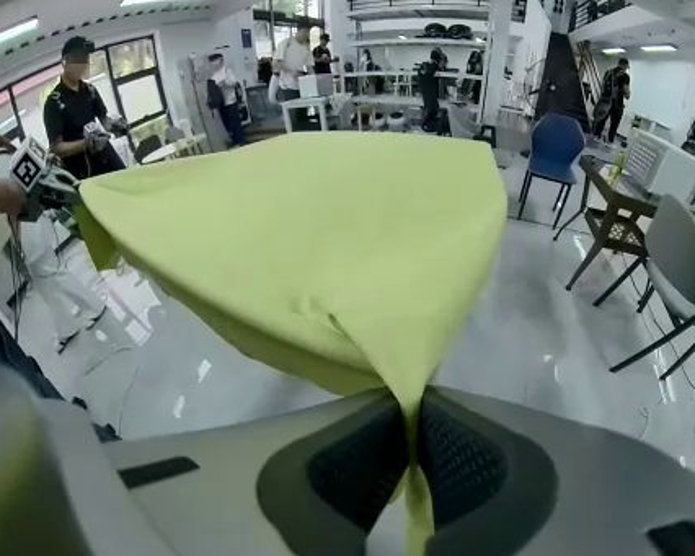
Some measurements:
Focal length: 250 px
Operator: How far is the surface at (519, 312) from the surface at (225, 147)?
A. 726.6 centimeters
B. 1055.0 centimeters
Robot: A
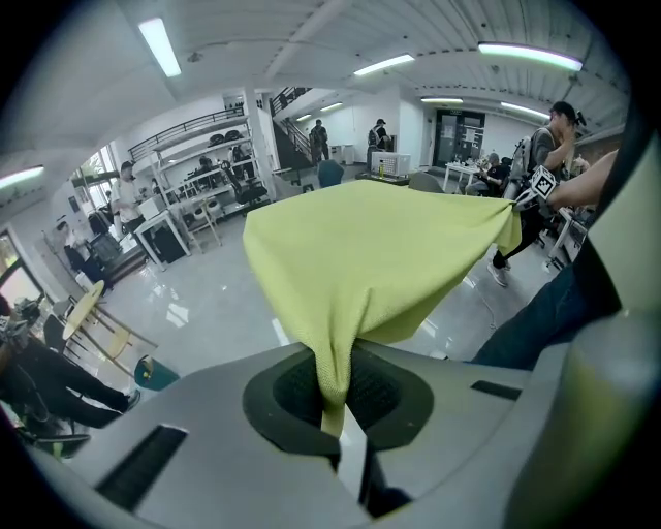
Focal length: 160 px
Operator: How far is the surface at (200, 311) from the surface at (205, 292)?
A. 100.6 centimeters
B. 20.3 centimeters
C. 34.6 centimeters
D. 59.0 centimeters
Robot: C
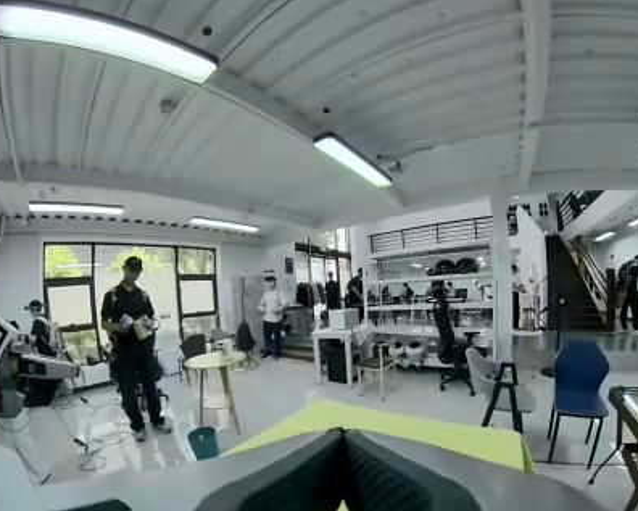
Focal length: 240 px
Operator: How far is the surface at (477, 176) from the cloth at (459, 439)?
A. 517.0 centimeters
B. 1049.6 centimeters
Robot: A
